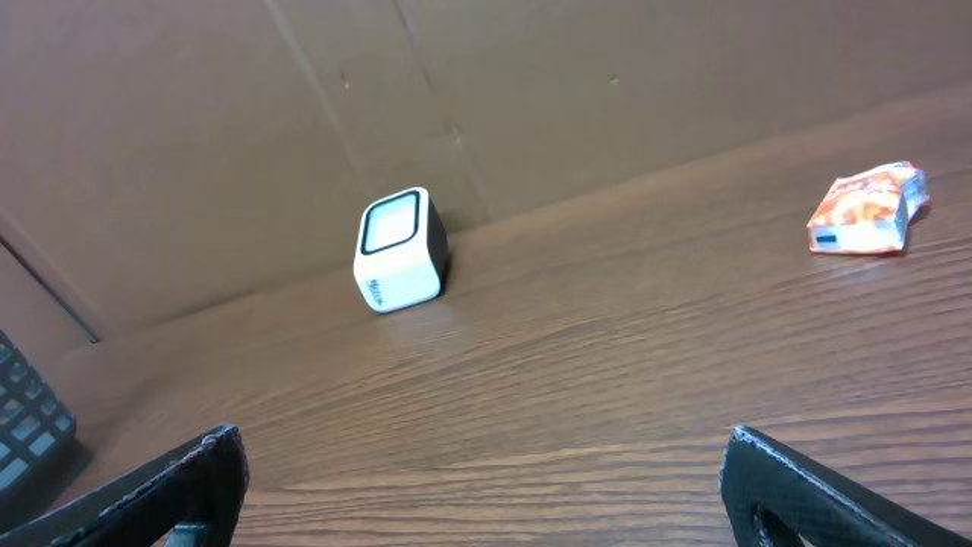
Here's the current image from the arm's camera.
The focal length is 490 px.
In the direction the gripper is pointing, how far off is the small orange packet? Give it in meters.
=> around 0.245 m
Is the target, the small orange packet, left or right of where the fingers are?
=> right
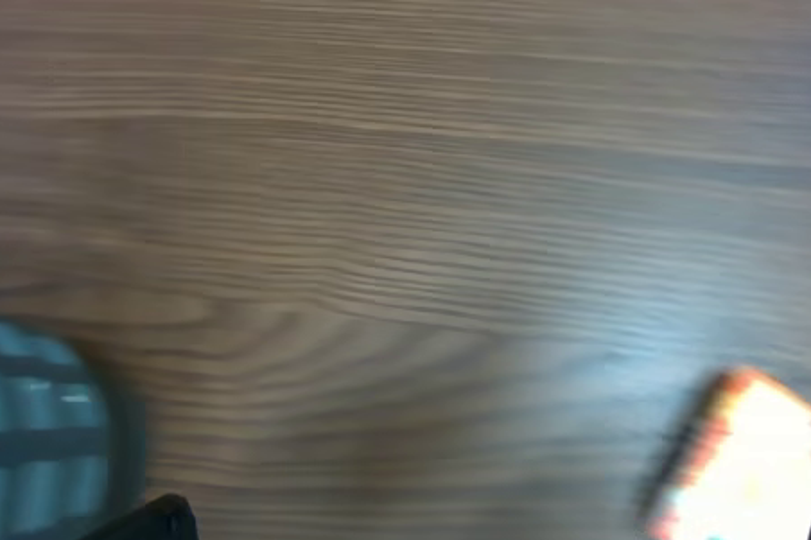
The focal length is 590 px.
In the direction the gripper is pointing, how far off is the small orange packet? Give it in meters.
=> around 0.100 m
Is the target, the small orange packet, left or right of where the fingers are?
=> right
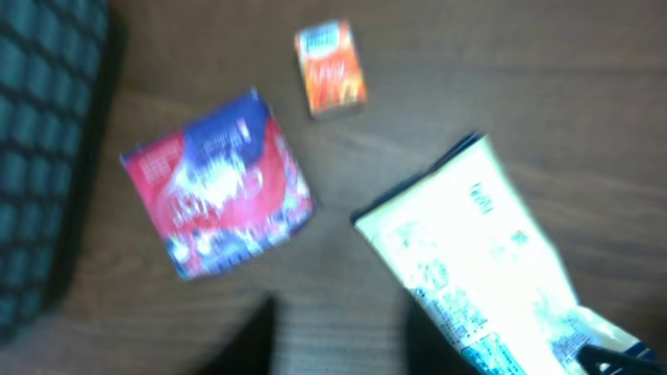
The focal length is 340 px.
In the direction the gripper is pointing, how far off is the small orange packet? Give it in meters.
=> around 0.253 m
